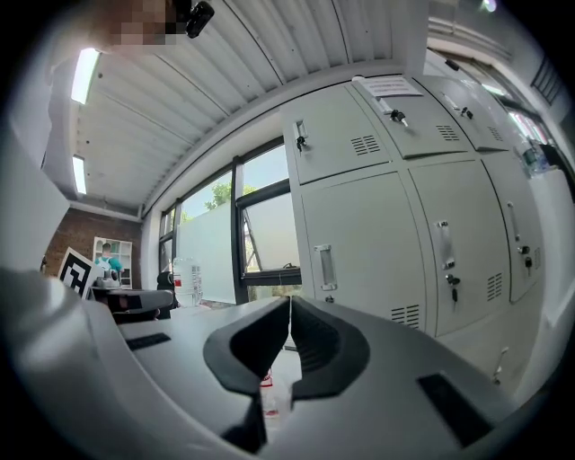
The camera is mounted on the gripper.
The image puts the point at (x=371, y=243) at a depth of 0.28 meters.
The image puts the point at (x=293, y=258) at a depth of 1.24 meters.
The point at (x=184, y=295) sits 0.90 meters from the camera.
The point at (x=189, y=177) sits 1.77 meters from the camera.
The image puts the point at (x=184, y=228) at a depth of 2.07 meters.
The estimated depth of the point at (x=220, y=271) from the camera is 1.55 meters.
